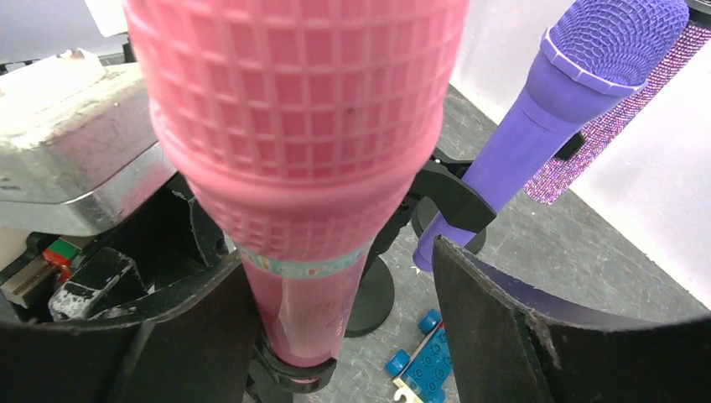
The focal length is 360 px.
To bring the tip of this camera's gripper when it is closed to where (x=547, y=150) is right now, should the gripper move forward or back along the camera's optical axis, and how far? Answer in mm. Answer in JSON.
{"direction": "forward", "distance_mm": 45}

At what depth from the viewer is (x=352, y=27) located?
3.8 centimetres

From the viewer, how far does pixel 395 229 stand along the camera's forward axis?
0.289 metres

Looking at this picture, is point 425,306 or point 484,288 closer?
point 484,288

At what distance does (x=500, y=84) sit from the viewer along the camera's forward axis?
2.270 feet

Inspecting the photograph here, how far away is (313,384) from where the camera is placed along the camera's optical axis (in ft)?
0.461

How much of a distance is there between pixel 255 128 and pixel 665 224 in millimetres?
742

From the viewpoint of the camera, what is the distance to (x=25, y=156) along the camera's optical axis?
6.3 cm

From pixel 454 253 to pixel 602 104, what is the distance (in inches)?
4.25

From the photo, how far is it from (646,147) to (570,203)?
0.442 feet

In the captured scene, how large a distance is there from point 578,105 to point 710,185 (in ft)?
1.800

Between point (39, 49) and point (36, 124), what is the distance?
0.652 metres

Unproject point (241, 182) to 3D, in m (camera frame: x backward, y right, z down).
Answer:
(-0.051, -0.016, -0.003)

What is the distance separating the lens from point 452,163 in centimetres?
24.5

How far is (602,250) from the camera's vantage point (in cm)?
57.1

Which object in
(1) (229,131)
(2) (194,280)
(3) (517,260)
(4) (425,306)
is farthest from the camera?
(3) (517,260)

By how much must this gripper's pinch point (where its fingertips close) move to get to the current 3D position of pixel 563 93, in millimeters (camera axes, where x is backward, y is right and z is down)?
(-14, 97, -66)

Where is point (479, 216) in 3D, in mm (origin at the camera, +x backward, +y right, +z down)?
(-236, 82, 9)

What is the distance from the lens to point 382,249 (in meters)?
0.316

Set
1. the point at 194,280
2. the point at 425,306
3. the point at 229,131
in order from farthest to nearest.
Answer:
the point at 425,306, the point at 194,280, the point at 229,131

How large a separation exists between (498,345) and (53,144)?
96 mm

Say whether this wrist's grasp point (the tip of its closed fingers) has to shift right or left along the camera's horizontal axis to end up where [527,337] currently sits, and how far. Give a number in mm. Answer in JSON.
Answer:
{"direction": "right", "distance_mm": 33}

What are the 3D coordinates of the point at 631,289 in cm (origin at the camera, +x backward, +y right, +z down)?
(-53.9, 41.8, 13.0)

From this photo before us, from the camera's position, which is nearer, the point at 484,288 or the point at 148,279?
the point at 484,288

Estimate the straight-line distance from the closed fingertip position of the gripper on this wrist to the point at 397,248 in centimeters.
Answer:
32.7

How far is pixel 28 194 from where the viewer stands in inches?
2.77

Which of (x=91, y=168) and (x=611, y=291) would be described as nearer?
(x=91, y=168)
